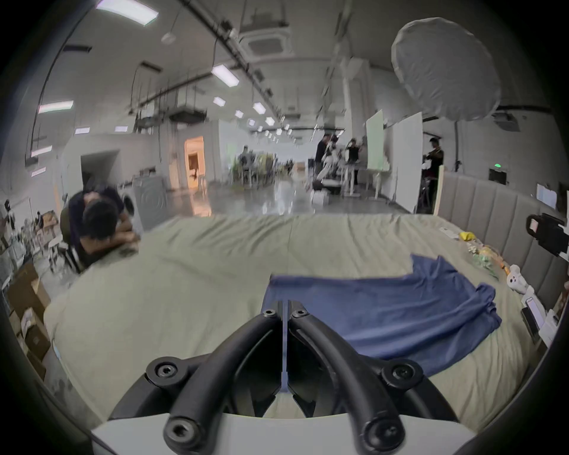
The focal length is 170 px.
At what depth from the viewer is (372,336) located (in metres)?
0.260

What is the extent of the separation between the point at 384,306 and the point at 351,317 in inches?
3.71

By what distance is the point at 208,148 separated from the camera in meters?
6.190

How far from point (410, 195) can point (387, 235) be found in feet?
8.255

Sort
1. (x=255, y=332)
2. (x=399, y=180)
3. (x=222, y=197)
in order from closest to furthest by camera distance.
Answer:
(x=255, y=332)
(x=399, y=180)
(x=222, y=197)

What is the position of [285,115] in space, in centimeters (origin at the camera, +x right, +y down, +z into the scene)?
(4.8, -502.0, 647.5)

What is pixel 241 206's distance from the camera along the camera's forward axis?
335.9 centimetres

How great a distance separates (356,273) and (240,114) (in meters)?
8.192

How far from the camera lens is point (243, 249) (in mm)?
610

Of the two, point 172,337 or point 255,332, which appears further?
point 172,337

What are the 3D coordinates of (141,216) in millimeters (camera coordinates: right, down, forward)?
(-1964, -163, 1767)

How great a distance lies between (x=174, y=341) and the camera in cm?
24.2

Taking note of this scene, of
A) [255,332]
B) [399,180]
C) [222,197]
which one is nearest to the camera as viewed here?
[255,332]

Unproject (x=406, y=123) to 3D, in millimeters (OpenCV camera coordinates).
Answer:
(2214, -1921, 2152)

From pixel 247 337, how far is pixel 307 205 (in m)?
3.145

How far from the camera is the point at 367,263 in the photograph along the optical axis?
496 millimetres

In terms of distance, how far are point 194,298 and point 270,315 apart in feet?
1.253

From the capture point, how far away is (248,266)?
0.506 m

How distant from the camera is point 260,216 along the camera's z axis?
0.982 meters

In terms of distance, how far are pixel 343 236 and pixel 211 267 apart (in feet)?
1.757

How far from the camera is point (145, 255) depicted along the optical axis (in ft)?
1.804

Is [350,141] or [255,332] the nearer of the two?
[255,332]

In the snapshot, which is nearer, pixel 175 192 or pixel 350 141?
pixel 350 141
